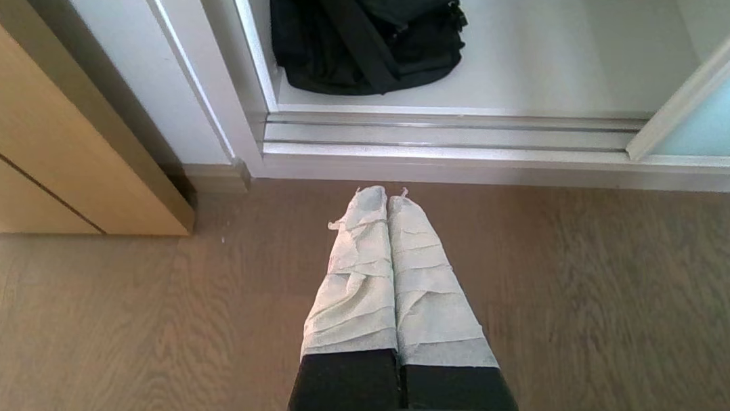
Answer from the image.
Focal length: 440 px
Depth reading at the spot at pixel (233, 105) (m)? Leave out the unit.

0.636

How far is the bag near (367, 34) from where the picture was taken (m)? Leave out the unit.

0.717

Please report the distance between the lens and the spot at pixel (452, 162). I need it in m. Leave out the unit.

0.782

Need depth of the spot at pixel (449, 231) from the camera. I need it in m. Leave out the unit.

0.782

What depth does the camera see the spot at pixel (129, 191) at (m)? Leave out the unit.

0.597

